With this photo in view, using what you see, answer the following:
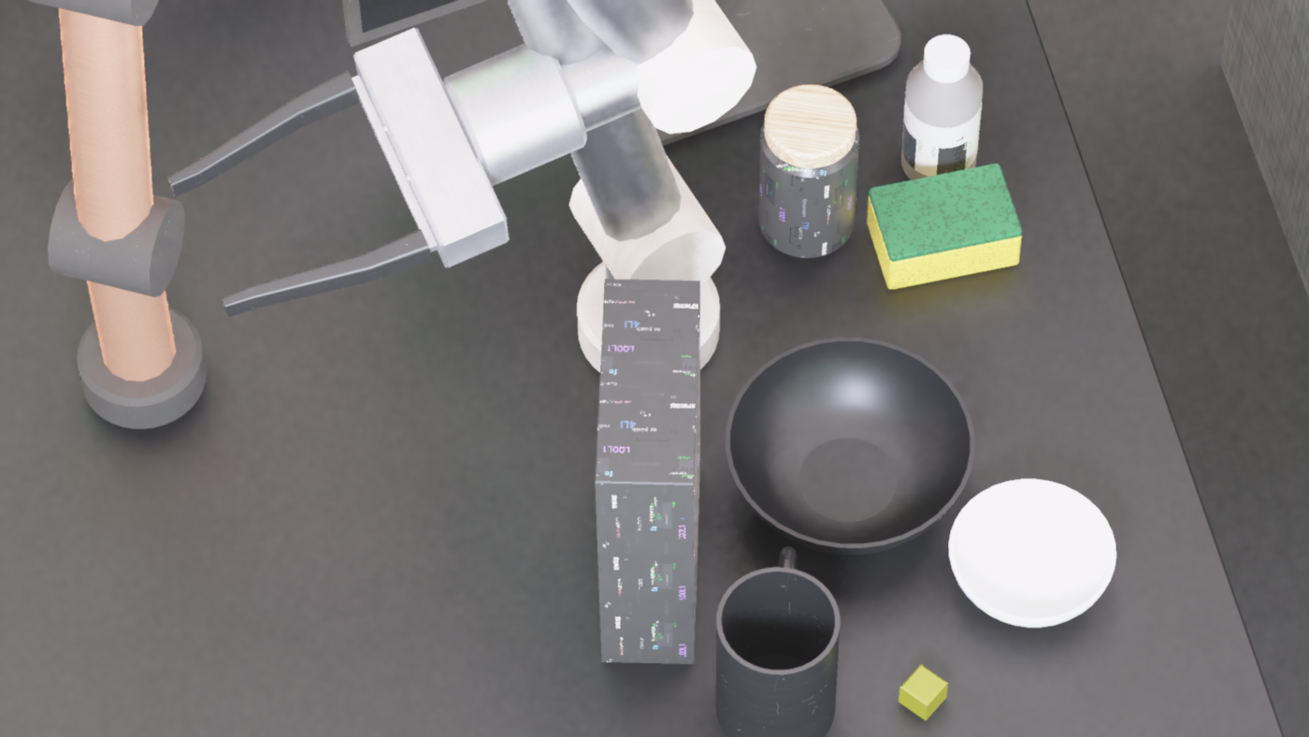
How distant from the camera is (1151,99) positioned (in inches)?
147.08

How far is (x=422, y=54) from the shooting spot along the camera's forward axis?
2.55 meters

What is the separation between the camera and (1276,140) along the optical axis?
11.891ft

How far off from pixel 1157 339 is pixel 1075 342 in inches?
29.41

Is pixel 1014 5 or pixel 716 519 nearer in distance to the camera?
pixel 716 519

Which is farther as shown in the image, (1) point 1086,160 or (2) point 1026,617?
(1) point 1086,160

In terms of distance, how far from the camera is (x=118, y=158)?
2633 millimetres

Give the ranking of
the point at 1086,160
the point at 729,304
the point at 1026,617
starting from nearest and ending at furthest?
the point at 1026,617 → the point at 729,304 → the point at 1086,160

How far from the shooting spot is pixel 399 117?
2.54 metres

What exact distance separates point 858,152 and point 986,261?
5.14 inches

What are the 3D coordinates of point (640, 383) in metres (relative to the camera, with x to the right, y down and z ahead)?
(-0.009, 0.009, 2.590)

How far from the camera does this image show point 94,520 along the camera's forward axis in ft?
9.17

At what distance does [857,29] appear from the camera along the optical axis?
299.8cm

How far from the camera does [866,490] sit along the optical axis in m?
2.80

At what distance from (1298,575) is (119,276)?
3.862 feet

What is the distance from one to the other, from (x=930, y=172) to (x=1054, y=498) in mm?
272

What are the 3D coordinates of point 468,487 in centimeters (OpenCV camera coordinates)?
(-12.1, 7.8, 280.7)

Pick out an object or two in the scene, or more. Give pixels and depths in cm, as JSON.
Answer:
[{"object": "box", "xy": [649, 469], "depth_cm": 255.7}, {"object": "bowl", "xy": [850, 445], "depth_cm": 281.7}]
